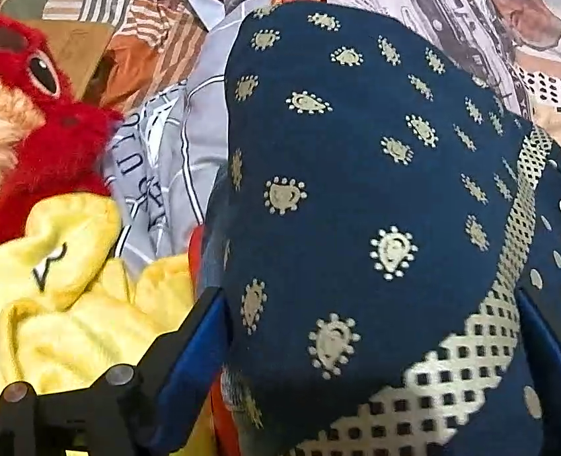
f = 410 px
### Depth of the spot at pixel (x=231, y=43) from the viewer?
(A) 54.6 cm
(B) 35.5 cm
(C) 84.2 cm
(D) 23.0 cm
B

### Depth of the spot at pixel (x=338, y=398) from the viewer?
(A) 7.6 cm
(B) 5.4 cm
A

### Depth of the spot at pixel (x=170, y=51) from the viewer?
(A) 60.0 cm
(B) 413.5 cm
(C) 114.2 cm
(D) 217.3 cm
A

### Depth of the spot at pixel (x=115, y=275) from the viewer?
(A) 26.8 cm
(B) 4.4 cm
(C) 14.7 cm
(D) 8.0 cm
A

